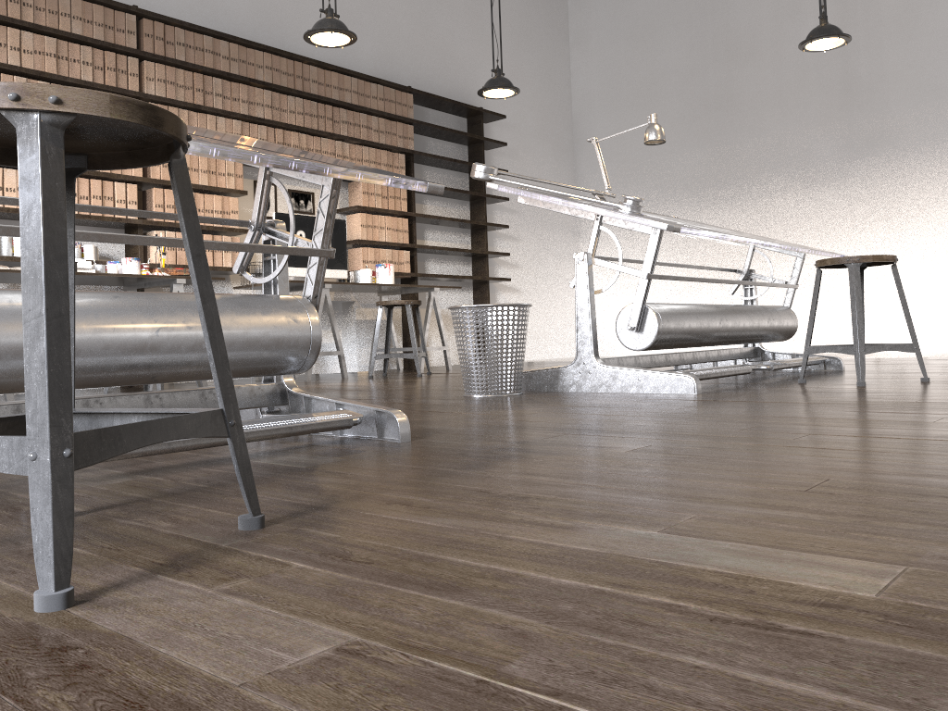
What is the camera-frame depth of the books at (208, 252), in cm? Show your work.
Opposite edges: (208, 234), (209, 266)
Physical size across the line of sight ≈ 22.2 cm
Size in pixels = √((209 - 208)² + (266 - 234)²) = 32 px
Focal length ≈ 820 px
Distance = focal length × physical size / size in pixels = 820 × 22.2 / 32 = 568.9 cm
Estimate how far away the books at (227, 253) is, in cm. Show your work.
Opposite edges: (227, 235), (227, 267)
Physical size across the line of sight ≈ 22.2 cm
Size in pixels = 267 - 235 = 32 px
Distance = focal length × physical size / size in pixels = 820 × 22.2 / 32 = 568.9 cm
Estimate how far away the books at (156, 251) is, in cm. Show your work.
Opposite edges: (156, 230), (156, 264)
Physical size across the line of sight ≈ 22.2 cm
Size in pixels = 264 - 230 = 34 px
Distance = focal length × physical size / size in pixels = 820 × 22.2 / 34 = 535.4 cm
